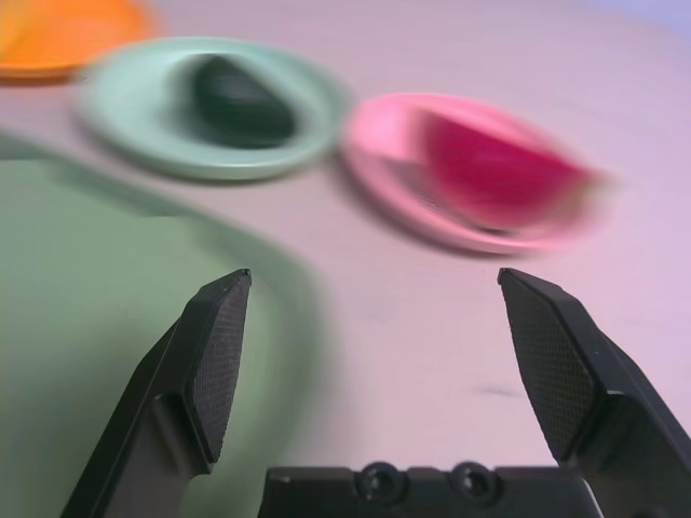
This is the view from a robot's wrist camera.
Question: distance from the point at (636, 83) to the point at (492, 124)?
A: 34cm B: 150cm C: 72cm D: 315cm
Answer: A

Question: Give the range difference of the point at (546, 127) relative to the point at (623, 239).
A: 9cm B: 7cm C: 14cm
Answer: A

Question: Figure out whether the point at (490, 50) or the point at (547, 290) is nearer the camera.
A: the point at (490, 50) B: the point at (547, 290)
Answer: B

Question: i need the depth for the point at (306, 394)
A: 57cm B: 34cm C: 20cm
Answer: C

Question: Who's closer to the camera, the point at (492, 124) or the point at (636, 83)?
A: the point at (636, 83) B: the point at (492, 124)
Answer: B

